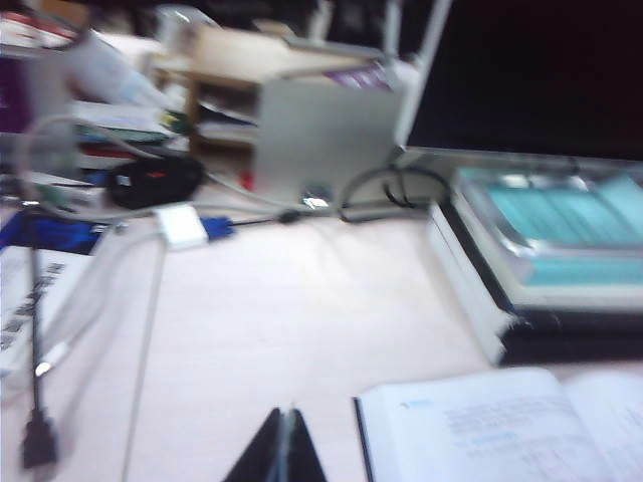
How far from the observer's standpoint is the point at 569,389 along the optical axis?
0.421m

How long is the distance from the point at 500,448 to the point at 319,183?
373mm

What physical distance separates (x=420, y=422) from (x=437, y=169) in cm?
31.8

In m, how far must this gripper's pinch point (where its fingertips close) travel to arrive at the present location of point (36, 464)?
0.303

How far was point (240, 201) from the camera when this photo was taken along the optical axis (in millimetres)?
591

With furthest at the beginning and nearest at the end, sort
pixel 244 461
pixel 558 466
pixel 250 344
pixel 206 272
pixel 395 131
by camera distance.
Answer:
pixel 395 131 > pixel 206 272 > pixel 250 344 > pixel 558 466 > pixel 244 461

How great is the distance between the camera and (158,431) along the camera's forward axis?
34.6cm

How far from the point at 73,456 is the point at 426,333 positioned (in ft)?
1.052

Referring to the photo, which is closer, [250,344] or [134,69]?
[250,344]

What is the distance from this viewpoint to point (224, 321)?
17.25 inches

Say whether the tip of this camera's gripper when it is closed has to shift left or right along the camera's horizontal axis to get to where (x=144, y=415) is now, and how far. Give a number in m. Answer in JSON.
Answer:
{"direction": "left", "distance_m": 0.134}

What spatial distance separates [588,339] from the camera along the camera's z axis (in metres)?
0.456

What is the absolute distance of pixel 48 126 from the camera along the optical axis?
0.502 metres

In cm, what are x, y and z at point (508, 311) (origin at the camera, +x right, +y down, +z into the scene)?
(17.3, 6.7, 44.2)

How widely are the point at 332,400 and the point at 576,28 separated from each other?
355 millimetres

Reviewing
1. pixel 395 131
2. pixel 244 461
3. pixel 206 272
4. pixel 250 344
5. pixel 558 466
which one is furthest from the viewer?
pixel 395 131

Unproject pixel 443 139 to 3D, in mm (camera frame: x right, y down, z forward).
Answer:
(98, -89, 393)

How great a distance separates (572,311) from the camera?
45.7cm

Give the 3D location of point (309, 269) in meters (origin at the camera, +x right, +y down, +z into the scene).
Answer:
(-0.023, 0.031, 0.517)

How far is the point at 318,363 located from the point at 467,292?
0.616 feet

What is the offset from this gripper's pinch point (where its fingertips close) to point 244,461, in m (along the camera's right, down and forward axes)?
(-0.006, 0.000, -0.015)

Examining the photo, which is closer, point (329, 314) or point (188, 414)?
point (188, 414)

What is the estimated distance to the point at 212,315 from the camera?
44.1 centimetres

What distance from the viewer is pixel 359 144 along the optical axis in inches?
22.47

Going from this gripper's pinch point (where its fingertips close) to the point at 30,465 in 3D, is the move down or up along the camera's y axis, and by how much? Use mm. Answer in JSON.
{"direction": "down", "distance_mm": 112}

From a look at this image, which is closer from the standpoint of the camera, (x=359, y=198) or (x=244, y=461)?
(x=244, y=461)

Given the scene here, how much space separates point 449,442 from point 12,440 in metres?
0.325
